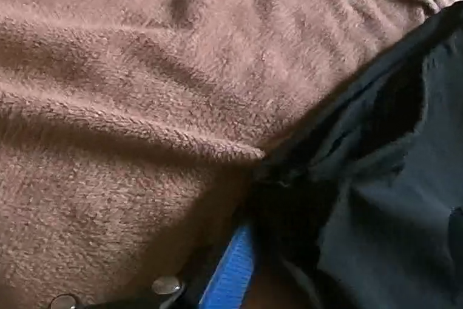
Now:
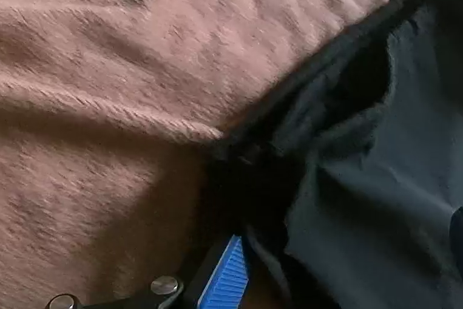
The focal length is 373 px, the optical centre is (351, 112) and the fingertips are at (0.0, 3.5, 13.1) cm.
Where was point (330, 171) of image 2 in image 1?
[362, 192]
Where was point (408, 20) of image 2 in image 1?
[442, 44]
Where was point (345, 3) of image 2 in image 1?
[383, 25]
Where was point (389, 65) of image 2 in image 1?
[423, 90]
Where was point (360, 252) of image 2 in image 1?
[388, 267]
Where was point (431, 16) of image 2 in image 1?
out of view
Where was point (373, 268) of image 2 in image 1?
[399, 282]
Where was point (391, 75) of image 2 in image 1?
[424, 100]
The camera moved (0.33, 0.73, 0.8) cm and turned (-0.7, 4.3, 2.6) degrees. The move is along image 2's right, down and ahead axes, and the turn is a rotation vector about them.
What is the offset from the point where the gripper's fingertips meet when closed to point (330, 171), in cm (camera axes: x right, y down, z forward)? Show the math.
In image 1: (362, 192)
Lens distortion: too large to triangulate
Depth by eye ~ 13.8 cm
Right of the camera = (x - centre x) * depth / focal length = (330 - 351) * 13.8 / 373 = -0.8 cm
Down from the camera = (y - centre y) * depth / focal length = (171 - 112) * 13.8 / 373 = 2.2 cm
From the fingertips = (right, down, depth) - fingertips = (-0.8, 2.2, 13.8) - (0.0, 3.5, 13.1) = (-0.8, -1.3, 0.7) cm
Would closing now pinch that exact spot? maybe
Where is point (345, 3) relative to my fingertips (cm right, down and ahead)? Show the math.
In image 1: (383, 25)
Lens distortion: small
With the camera's turn undone = (383, 25) rotated by (0.7, -4.3, -2.6) degrees = (351, 20)
Shift in y = 20 - 3 = 17 px
Pixels from centre = 20 - 112 = -92 px
Depth = (focal length * move down - pixels from centre * move ahead) / shift = (373 * 0.73 - (-92) * 0.8) / 17 = (272.29 - (-73.6)) / 17 = 345.89 / 17 = 20.3 cm
Right of the camera ~ -0.3 cm
Down from the camera ~ -6.2 cm
From the fingertips = (right, down, depth) - fingertips = (-0.3, -6.2, 20.3) - (0.0, 3.5, 13.1) = (-0.3, -9.7, 7.2) cm
Would closing now pinch that exact spot? no
